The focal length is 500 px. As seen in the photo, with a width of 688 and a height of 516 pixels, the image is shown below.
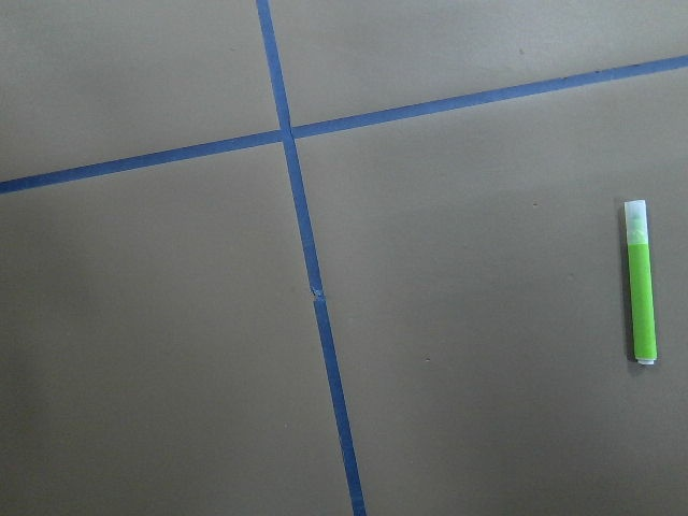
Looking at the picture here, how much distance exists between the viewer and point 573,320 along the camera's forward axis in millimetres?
412

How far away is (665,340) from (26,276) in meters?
0.528

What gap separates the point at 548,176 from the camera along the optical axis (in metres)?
0.417

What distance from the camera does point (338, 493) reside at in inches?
15.84

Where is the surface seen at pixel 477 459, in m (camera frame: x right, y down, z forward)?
(0.108, 0.161, 0.406)

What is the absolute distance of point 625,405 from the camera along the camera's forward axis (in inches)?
16.11

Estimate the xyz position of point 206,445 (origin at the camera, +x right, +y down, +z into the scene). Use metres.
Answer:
(-0.111, 0.149, 0.403)

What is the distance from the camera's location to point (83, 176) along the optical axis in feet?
1.349

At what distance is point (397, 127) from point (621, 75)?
0.196m

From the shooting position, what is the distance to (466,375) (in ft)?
1.341

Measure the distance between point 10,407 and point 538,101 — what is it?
1.643ft

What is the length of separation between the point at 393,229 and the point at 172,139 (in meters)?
0.198

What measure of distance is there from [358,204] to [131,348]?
21.9 centimetres

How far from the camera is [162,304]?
1.337 feet

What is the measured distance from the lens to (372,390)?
0.407 metres

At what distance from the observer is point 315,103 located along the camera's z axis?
417 mm

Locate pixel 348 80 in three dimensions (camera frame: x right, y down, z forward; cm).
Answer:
(0.4, -15.1, 41.8)

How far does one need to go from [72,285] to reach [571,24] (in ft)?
1.540
